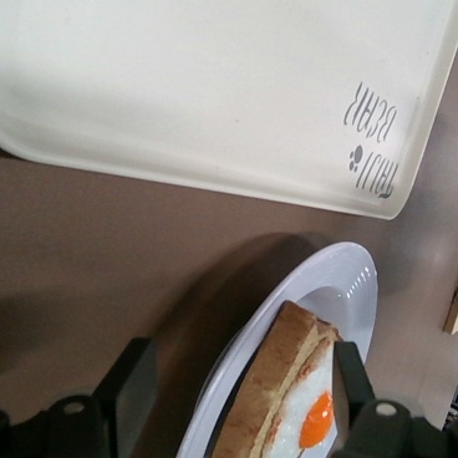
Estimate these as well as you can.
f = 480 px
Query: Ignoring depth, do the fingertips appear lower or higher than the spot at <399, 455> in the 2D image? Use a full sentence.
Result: The fingertips are higher in the 2D image.
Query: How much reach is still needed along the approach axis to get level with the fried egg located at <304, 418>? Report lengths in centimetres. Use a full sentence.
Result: The fingertips would come level with the fried egg located at <304, 418> after a forward move of 10.3 cm.
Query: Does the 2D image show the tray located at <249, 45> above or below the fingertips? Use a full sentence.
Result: The tray located at <249, 45> appears above the fingertips in the 2D image.
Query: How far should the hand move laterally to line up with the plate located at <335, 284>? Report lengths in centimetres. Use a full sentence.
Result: The left/right displacement of the plate located at <335, 284> relative to the tool tip is 4.8 cm to the right.
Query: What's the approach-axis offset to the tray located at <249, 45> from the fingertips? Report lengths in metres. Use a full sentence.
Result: Moving straight along its axis, the tool tip reaches the level of the tray located at <249, 45> after 0.060 m.
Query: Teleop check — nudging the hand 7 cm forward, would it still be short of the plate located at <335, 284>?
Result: Yes.
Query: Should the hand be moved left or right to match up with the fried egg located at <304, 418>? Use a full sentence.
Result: Compared with the jaws, the fried egg located at <304, 418> is off to the right.
